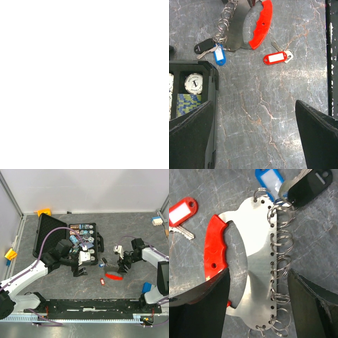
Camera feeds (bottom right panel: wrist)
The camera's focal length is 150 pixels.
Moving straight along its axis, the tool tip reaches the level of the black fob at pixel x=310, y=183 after 2.6 inches.
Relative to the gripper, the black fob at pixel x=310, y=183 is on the right.
